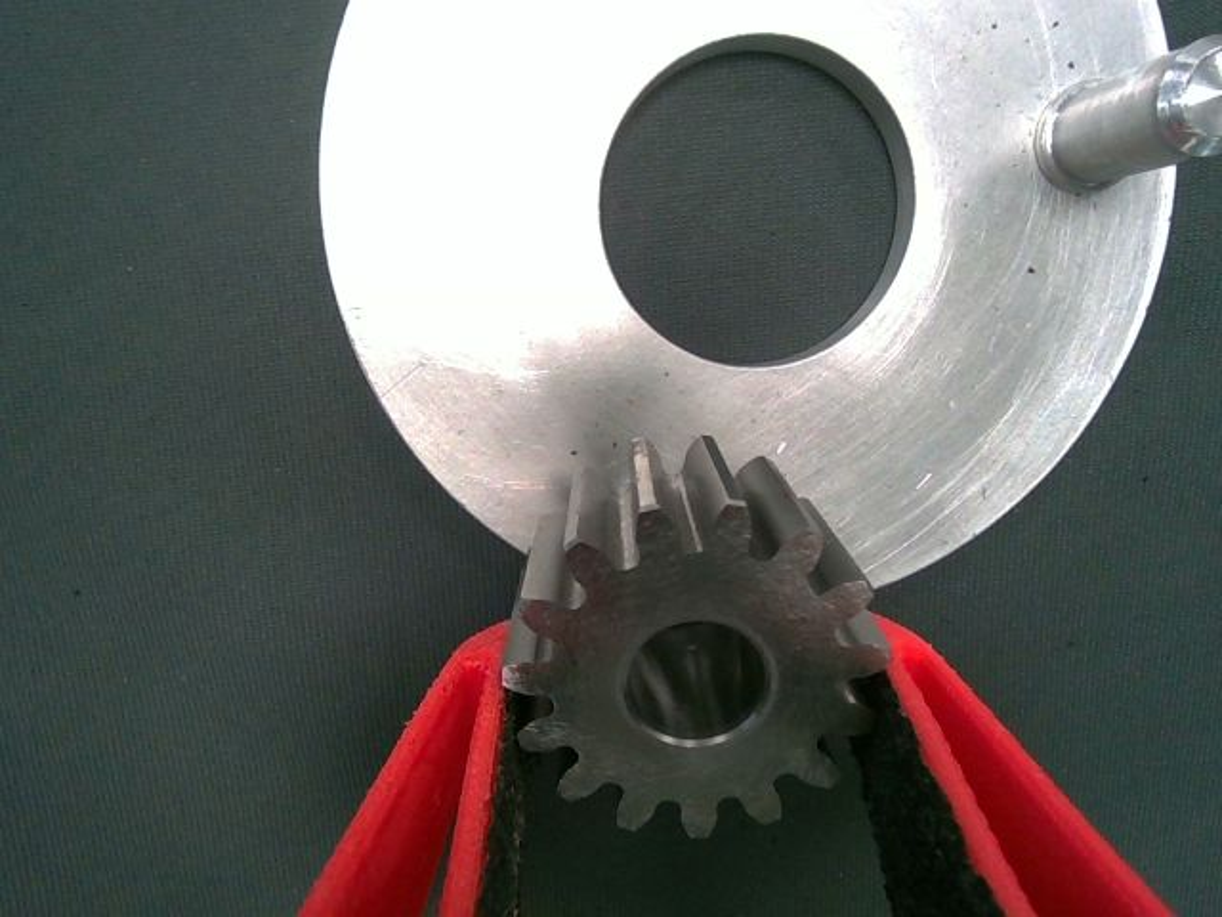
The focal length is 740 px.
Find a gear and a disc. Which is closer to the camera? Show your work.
Gear: at (694, 631), depth ≈ 8.1 cm
Disc: at (472, 115), depth ≈ 11.0 cm
Compare the depths: 8.1 < 11.0
Closer to the camera: gear
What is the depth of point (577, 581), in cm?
7.5
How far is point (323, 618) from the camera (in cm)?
13.2
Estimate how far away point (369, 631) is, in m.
0.133
